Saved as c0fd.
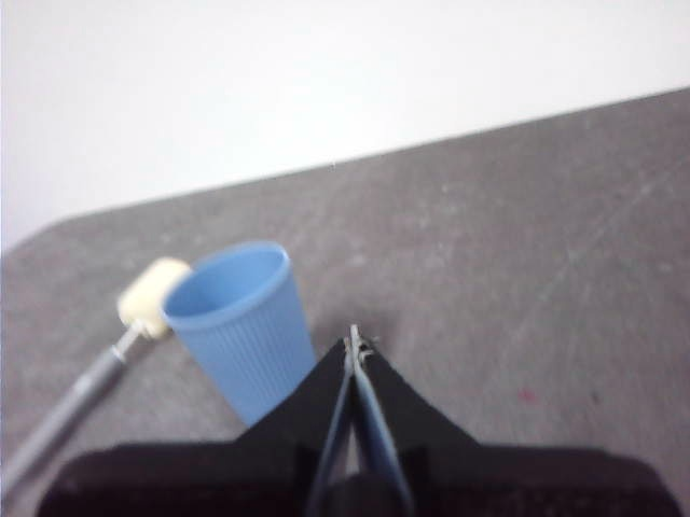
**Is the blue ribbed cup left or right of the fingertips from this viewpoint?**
left

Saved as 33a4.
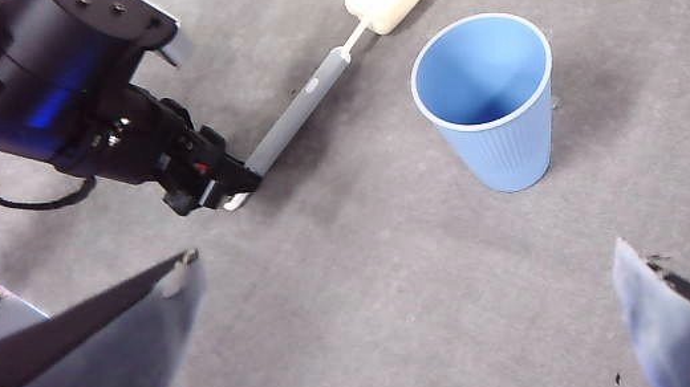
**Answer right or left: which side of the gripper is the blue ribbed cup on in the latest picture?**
right

